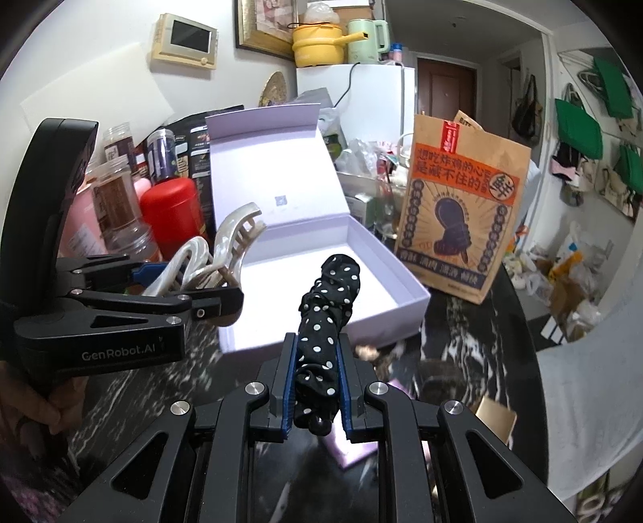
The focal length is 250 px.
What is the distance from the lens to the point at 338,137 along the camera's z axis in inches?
24.08

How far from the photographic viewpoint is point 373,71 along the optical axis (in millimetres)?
734

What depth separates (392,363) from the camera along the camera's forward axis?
9.85 inches

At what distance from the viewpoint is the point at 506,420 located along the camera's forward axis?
141mm

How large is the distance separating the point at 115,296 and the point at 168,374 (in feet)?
0.652

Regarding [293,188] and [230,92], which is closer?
[293,188]

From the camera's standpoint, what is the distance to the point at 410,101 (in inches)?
30.53

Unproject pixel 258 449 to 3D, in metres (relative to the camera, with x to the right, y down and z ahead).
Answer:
(-0.053, 0.159, 0.180)

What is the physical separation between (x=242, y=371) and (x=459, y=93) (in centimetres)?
410.3

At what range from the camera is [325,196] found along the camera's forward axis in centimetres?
41.3

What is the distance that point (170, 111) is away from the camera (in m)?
0.421

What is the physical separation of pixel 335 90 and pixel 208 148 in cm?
71.9

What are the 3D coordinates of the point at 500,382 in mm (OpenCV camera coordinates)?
(211, 124, 207)

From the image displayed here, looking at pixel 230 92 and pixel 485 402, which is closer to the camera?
pixel 485 402

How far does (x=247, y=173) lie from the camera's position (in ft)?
1.305

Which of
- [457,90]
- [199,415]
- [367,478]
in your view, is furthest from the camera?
[457,90]

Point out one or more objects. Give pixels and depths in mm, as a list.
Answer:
- white box (386, 258): 332 mm
- spotted scrunchie (325, 322): 114 mm

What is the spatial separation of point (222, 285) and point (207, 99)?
0.707 m
